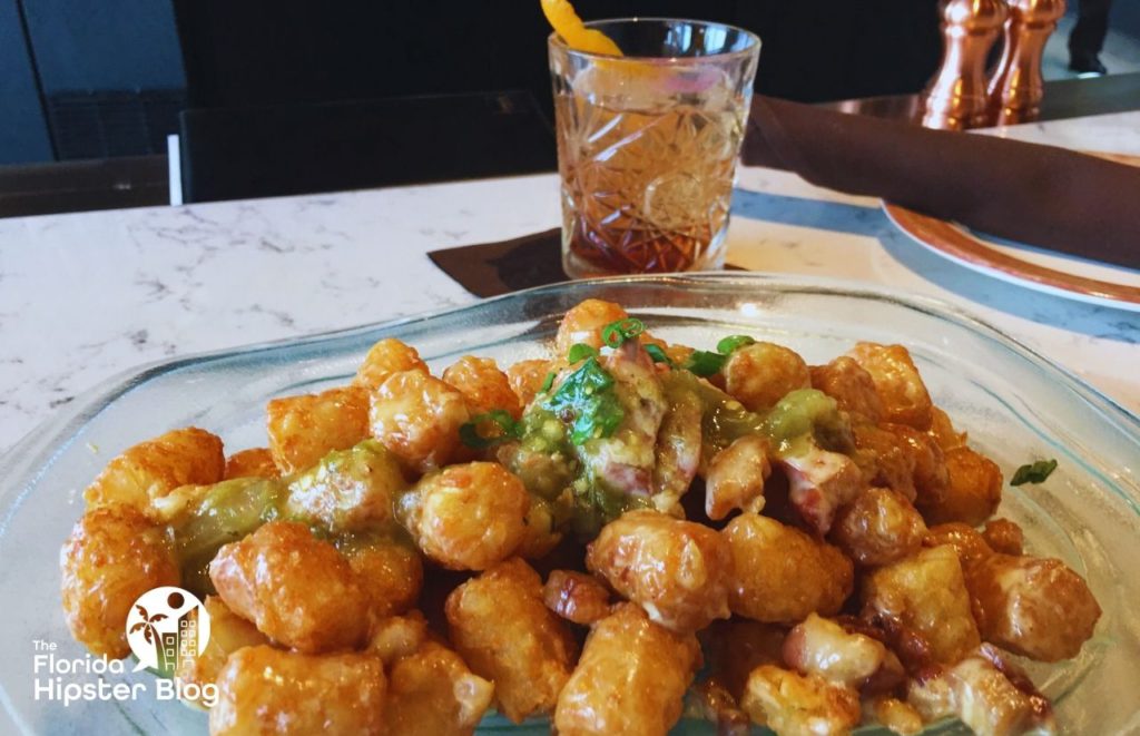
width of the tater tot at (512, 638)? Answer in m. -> ~0.022 m
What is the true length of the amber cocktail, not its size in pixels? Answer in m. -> ~0.090 m
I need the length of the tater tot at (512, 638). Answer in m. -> ~0.033 m
